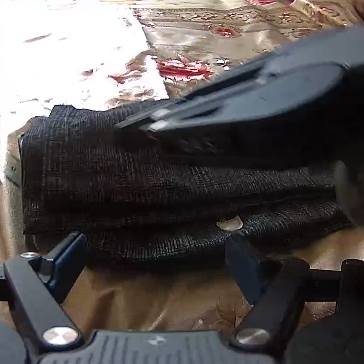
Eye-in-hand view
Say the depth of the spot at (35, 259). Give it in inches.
Roughly 4.0 inches
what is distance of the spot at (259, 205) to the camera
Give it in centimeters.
Roughly 24.8 centimeters
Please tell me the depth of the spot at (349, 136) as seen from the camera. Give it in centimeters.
Roughly 9.3 centimeters
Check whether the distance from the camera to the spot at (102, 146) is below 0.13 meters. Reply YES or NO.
NO
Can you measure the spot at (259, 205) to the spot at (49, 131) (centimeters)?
Roughly 17.6 centimeters
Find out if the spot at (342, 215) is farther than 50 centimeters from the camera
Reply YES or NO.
NO
